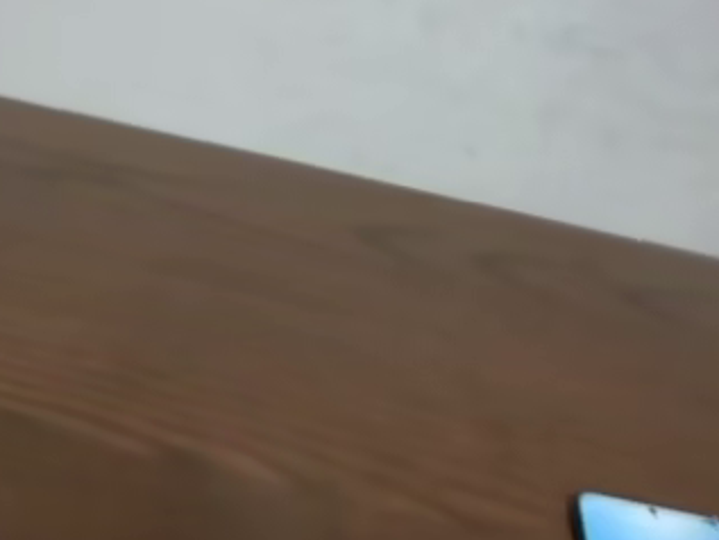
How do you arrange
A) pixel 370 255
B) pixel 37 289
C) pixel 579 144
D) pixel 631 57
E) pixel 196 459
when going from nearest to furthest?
pixel 196 459, pixel 37 289, pixel 370 255, pixel 631 57, pixel 579 144

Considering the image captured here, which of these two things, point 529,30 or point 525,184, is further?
point 525,184

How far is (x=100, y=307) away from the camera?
41.1 cm

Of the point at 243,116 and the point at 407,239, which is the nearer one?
the point at 407,239

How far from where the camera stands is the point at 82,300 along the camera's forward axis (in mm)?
412

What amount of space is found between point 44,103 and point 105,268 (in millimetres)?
274

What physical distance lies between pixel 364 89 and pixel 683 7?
0.24 meters

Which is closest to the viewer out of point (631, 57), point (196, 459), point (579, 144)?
point (196, 459)

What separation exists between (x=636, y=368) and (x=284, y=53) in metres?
0.36

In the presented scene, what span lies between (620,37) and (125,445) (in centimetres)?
45.2

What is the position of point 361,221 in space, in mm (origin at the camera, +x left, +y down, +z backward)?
(-2, -36, -560)

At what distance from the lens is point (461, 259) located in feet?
1.76

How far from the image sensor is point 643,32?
0.55 m

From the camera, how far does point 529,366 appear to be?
1.424 ft

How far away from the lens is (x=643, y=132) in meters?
0.59

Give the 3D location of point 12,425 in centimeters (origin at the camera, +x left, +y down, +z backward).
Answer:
(15.5, 6.9, -32.4)

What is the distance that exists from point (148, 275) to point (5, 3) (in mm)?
315

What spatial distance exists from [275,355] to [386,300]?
3.79 inches

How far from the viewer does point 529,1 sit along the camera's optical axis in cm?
55.3

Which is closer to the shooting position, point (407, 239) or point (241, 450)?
point (241, 450)

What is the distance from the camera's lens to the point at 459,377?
0.41 meters

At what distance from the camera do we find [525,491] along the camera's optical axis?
34.5 centimetres

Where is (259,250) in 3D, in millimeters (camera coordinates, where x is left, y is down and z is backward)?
(67, -12, -496)
